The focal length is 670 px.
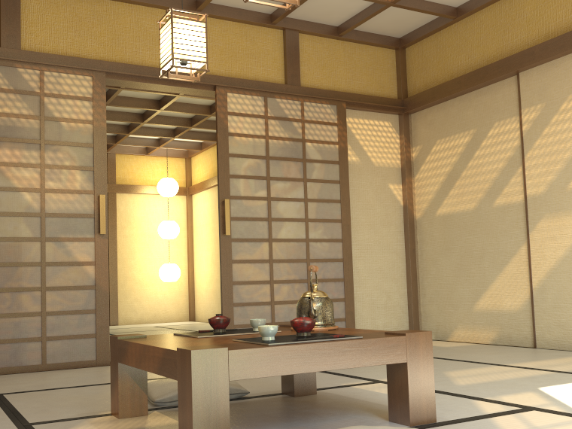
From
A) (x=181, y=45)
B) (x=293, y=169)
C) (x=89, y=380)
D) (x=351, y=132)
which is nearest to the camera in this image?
(x=181, y=45)

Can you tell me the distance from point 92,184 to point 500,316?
3517 millimetres

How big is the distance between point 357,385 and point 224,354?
5.19 feet

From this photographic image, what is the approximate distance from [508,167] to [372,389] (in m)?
2.94

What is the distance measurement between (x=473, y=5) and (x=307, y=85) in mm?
1600

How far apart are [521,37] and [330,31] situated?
1.74 m

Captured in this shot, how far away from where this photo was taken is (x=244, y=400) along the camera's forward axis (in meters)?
3.21

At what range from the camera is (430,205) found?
646cm

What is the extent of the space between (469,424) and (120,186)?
9480 millimetres

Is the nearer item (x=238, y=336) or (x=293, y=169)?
(x=238, y=336)

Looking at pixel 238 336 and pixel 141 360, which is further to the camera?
pixel 238 336

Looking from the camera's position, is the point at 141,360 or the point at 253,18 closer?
the point at 141,360

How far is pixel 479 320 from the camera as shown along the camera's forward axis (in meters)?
5.87

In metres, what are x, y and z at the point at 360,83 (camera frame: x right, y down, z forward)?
(0.72, -1.28, 6.56)

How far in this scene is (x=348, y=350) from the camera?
2.40 meters

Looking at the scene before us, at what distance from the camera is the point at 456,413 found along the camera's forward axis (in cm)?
272

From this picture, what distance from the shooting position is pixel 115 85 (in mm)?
5436

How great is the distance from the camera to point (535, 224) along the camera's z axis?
17.6 ft

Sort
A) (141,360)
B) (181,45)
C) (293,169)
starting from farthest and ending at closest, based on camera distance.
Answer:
(293,169) > (181,45) > (141,360)

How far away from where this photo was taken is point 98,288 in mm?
4988

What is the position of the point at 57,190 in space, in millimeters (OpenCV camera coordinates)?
(-1696, -181, 4928)

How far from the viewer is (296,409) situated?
2.93 metres

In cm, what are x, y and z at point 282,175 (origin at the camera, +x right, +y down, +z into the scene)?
(-3, -34, 590)
